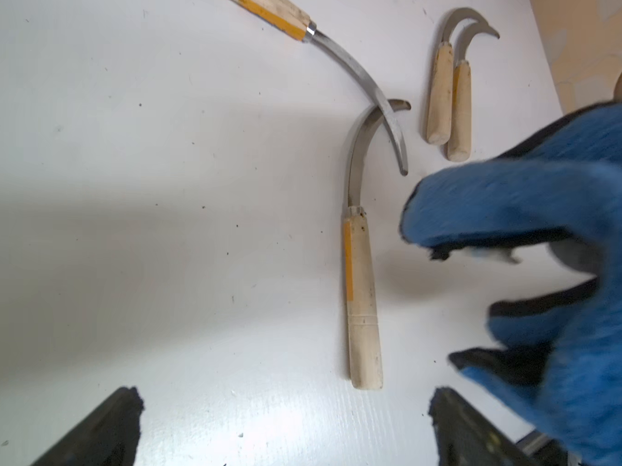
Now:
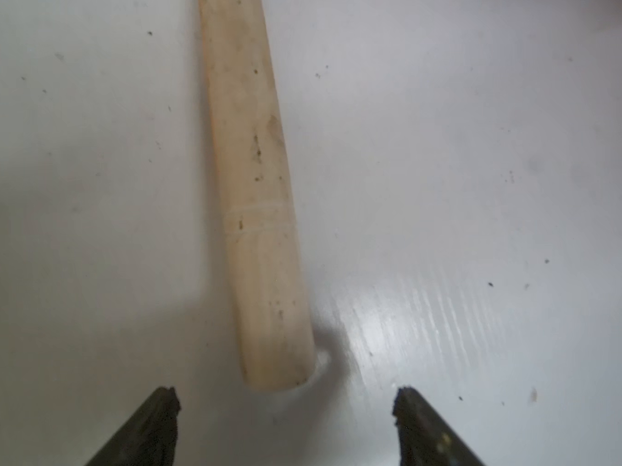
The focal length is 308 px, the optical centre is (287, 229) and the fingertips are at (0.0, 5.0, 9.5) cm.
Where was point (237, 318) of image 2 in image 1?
[356, 358]
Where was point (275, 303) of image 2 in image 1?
[375, 354]
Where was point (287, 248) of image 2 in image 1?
[372, 334]
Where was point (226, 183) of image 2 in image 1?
[353, 305]
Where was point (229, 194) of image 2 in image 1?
[359, 308]
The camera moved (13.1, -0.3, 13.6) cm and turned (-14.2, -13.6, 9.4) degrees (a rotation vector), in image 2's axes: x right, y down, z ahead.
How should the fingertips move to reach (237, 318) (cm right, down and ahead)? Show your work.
Match in image 1: (356, 358)
Lens distortion: small
Without the rotation = (356, 358) rotated by (14.2, 13.6, -9.4) degrees = (446, 264)
Disparity in x = 446 − 237 = 209 px
Pixels from centre = 446 − 287 = 159 px
Depth = (focal length × move right − pixels from centre × move ahead) ÷ disparity = (308 × 13.1 − 159 × 13.6) ÷ 209 = (4034.8 − 2162.4) ÷ 209 = 1872.4 ÷ 209 = 9.0 cm
Right of the camera ≈ -1.4 cm
Down from the camera ≈ 2.4 cm
From the fingertips = (right, down, depth) − fingertips = (-1.4, 2.4, 9.0) − (0.0, 5.0, 9.5) = (-1.4, -2.6, -0.5) cm
Would the fingertips close on that exact spot? no
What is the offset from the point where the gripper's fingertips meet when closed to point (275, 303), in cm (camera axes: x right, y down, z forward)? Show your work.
Match in image 1: (375, 354)
Lens distortion: small
Without the rotation = (375, 354) rotated by (14.2, 13.6, -9.4) degrees = (467, 258)
Disparity in x = 467 − 275 = 192 px
Pixels from centre = 467 − 287 = 180 px
Depth = (focal length × move right − pixels from centre × move ahead) ÷ disparity = (308 × 13.1 − 180 × 13.6) ÷ 192 = (4034.8 − 2448) ÷ 192 = 1586.8 ÷ 192 = 8.3 cm
Right of the camera = (x − centre x) × depth ÷ focal length = (275 − 287) × 8.3 ÷ 308 = -0.3 cm
Down from the camera = (y − centre y) × depth ÷ focal length = (303 − 229) × 8.3 ÷ 308 = 2.0 cm
From the fingertips = (right, down, depth) − fingertips = (-0.3, 2.0, 8.3) − (0.0, 5.0, 9.5) = (-0.3, -3.0, -1.2) cm
Would the fingertips close on that exact spot? no
